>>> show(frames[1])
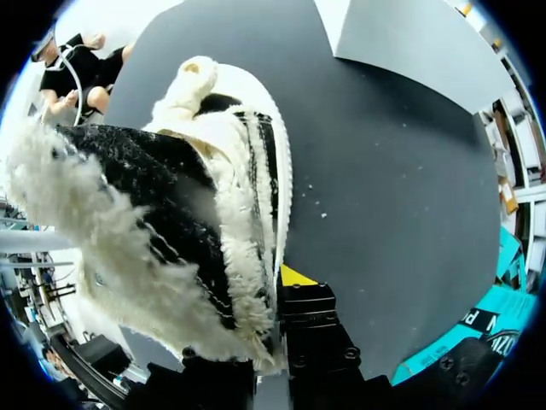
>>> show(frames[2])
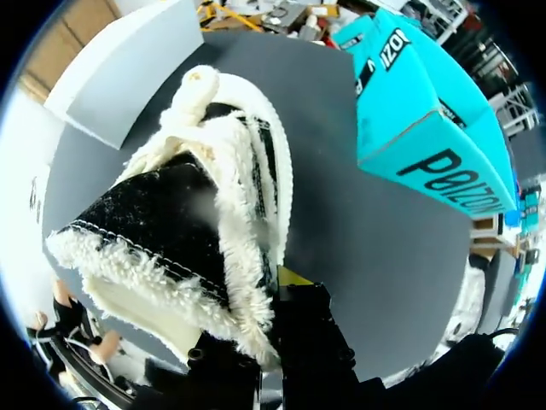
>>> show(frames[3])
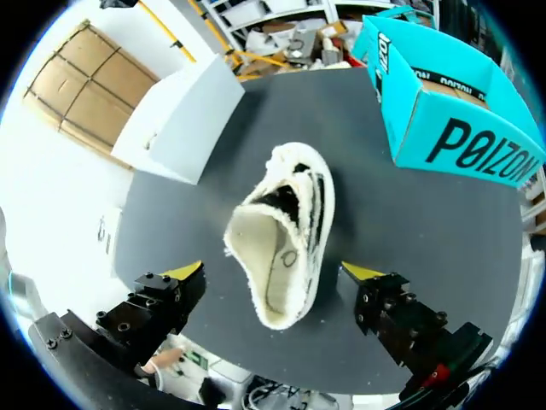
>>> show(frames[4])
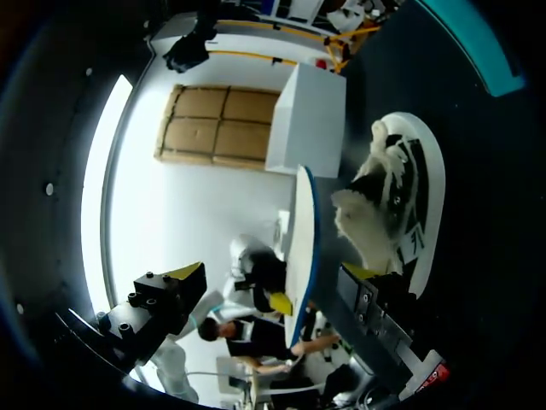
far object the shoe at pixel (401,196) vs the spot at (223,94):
spot at (223,94)
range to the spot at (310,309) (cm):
168.3
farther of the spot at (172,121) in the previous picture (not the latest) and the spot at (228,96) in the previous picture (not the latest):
spot at (228,96) in the previous picture (not the latest)
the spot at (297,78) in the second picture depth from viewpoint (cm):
25.2
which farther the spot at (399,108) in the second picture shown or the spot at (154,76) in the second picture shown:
spot at (154,76) in the second picture shown
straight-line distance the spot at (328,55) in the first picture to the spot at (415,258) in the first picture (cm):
23.7
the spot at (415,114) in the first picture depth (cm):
14.0
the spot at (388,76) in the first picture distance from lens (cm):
14.5
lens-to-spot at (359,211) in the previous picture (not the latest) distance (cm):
24.1
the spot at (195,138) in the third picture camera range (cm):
34.3
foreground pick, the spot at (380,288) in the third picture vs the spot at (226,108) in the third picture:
spot at (380,288) in the third picture
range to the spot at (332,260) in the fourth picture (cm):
39.3
